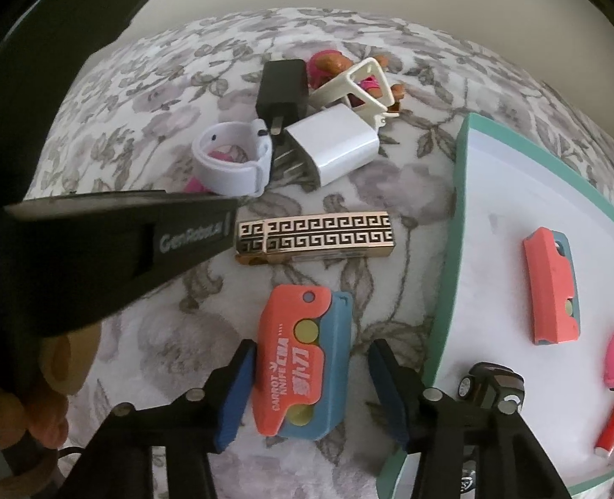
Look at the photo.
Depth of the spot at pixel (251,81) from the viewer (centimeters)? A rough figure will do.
20 cm or so.

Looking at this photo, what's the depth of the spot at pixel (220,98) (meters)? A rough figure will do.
The spot at pixel (220,98) sits about 0.20 m away.

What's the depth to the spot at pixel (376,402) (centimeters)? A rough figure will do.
Maybe 11 cm.

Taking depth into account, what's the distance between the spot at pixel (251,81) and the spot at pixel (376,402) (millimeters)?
Roughly 266 mm in a straight line.

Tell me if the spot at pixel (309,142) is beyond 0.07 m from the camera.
Yes.

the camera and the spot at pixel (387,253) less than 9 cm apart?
No.

